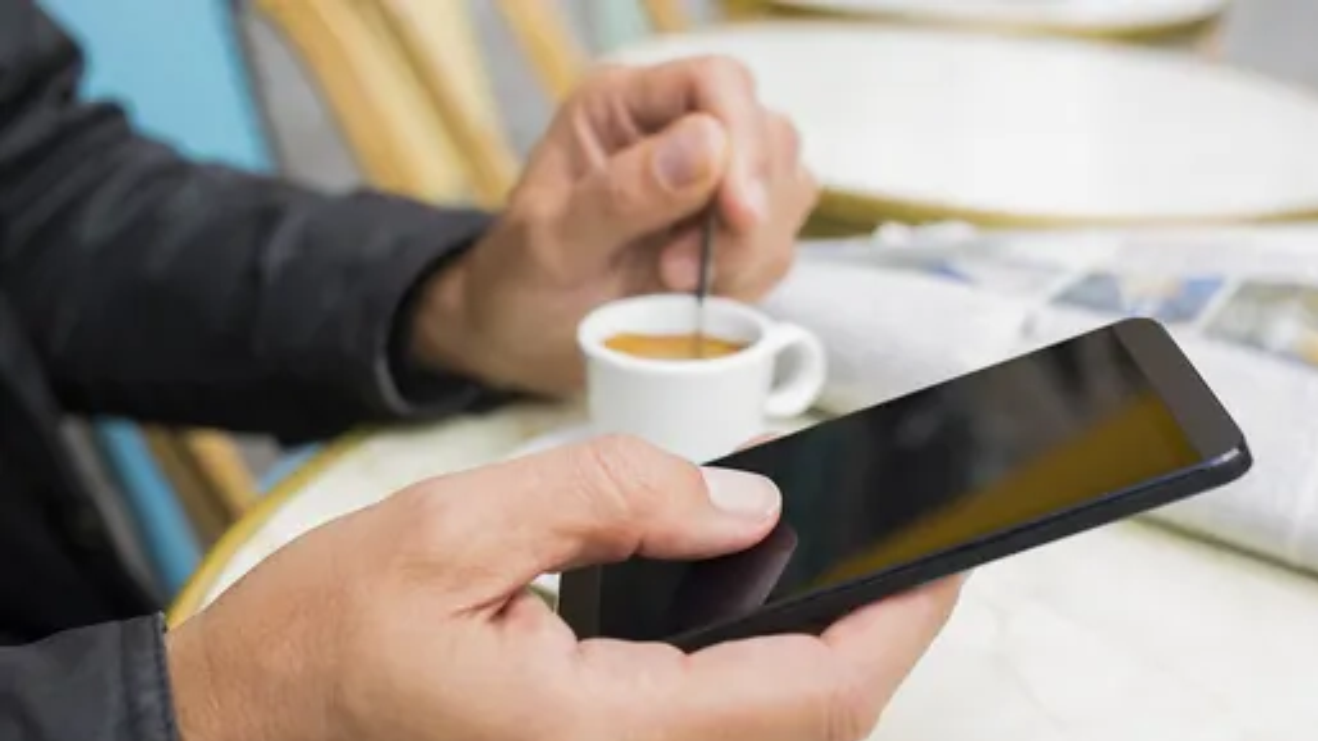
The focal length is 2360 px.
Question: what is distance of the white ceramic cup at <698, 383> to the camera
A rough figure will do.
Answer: 91 centimetres

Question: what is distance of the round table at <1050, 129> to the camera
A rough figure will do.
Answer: 148 centimetres

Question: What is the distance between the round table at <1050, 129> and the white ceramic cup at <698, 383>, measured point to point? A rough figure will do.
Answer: 64 centimetres

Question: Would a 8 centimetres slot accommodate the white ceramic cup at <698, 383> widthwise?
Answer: yes

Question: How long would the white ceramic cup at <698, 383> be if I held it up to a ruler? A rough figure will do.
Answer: 9 centimetres

